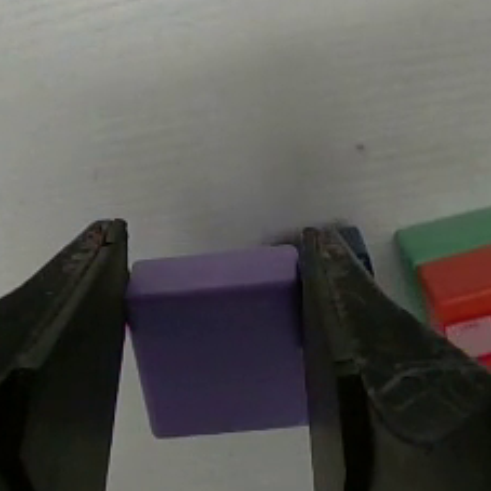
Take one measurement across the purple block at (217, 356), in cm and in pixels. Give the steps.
Physical size ≈ 3.3 cm
Edge pixels: (210, 255), (224, 434)
Apparent size = sqrt((224 - 210)^2 + (434 - 255)^2) = 180 px
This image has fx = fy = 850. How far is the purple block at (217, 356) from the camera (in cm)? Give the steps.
Depth = focal length * physical size / apparent size = 850 * 3.3 / 180 = 15.6 cm
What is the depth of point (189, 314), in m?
0.145
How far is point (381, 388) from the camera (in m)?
0.078
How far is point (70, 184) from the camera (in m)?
0.293
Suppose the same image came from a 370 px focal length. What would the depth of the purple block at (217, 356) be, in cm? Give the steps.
Depth = focal length * physical size / apparent size = 370 * 3.3 / 180 = 6.8 cm
